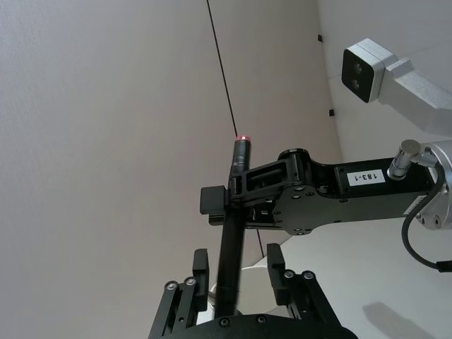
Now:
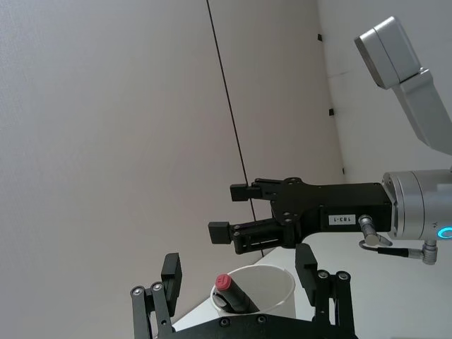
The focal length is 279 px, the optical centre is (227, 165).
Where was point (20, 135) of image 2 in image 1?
[20, 136]
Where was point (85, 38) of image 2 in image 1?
[86, 39]
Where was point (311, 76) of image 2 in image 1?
[311, 77]
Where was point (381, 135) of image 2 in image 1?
[380, 136]
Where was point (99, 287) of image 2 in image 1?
[99, 287]
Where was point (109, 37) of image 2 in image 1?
[110, 38]
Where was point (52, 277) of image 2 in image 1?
[52, 277]
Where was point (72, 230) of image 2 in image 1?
[72, 230]
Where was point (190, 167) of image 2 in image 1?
[190, 167]
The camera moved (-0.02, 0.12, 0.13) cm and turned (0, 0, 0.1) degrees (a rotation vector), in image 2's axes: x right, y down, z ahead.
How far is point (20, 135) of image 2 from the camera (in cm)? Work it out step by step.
Same point in image 1: (20, 136)
Lens distortion: small
Corrected for the turn = (20, 136) rotated by (0, 0, -0.1) degrees = (20, 136)
Parallax in y = 136 - 135 = 1 px, too small to triangulate
Estimated depth ≈ 30.8 cm
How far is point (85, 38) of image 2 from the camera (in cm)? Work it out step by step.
Same point in image 1: (86, 39)
Lens distortion: small
Corrected for the turn = (86, 39) rotated by (0, 0, -0.1) degrees = (86, 39)
Parallax in x = 86 - 85 = 1 px, too small to triangulate
Estimated depth ≈ 35.7 cm
